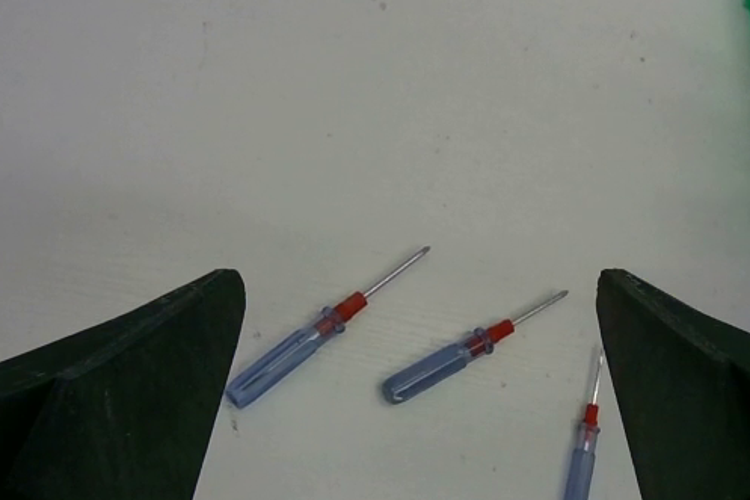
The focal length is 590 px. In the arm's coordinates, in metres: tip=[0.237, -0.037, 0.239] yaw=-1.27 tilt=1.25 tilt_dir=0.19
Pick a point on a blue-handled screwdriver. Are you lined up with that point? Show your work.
Blue-handled screwdriver: at (583, 456)
Where the gripper would land, going straight down: (310, 370)
Offset right in the image ≈ 0.189 m
Offset up in the image ≈ -0.056 m
Image right, in the arm's axes = (cos(yaw), sin(yaw)) = (cos(-1.27), sin(-1.27)) = (0.296, -0.955)
Image up, in the arm's axes = (-sin(yaw), cos(yaw)) = (0.955, 0.296)
Move = offset right × image right + offset up × image up = 0.189 × (0.296, -0.955) + (-0.056) × (0.955, 0.296) = (0.002, -0.197) m
New position = tip + move = (0.237, -0.037) + (0.002, -0.197) = (0.239, -0.234) m
Length of the move = √(0.002² + (-0.197)²) = 0.197 m
Lined up (within 0.02 m)? 0.197 ≥ 0.02, so no
